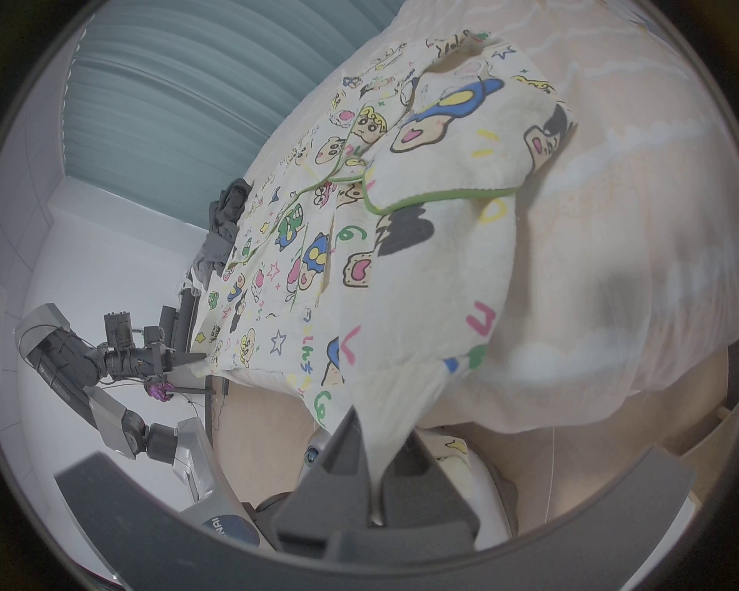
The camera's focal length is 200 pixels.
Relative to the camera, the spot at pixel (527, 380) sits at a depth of 6.4 cm.
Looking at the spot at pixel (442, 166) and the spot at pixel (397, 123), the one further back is the spot at pixel (397, 123).
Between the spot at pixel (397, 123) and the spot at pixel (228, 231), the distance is 58.5 cm.
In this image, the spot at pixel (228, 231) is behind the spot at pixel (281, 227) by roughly 28.9 cm.
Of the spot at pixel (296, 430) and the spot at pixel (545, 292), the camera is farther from the spot at pixel (296, 430).
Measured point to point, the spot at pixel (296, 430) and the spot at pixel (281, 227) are 95.5 cm apart.
